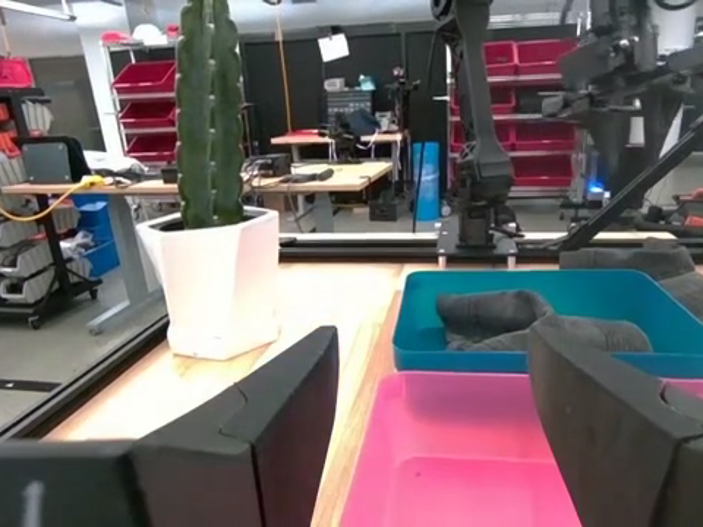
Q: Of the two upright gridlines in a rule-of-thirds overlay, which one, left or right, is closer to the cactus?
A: left
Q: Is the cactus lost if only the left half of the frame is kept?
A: no
